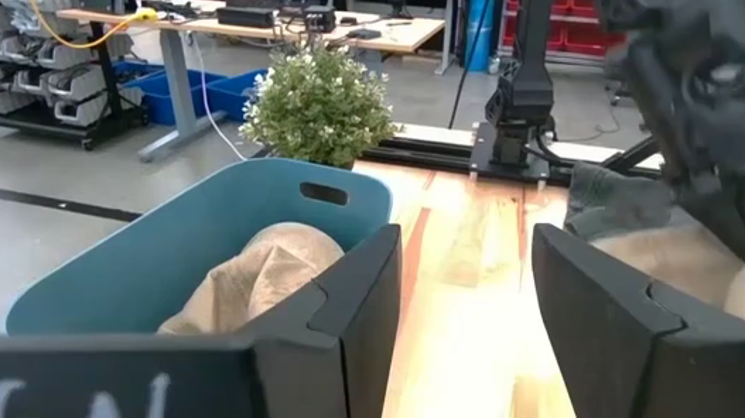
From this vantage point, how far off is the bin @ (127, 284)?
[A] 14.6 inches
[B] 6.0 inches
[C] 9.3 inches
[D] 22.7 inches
[A] 14.6 inches
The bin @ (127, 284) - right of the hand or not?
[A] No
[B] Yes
[A] No
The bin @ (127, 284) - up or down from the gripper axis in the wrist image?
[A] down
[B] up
[A] down
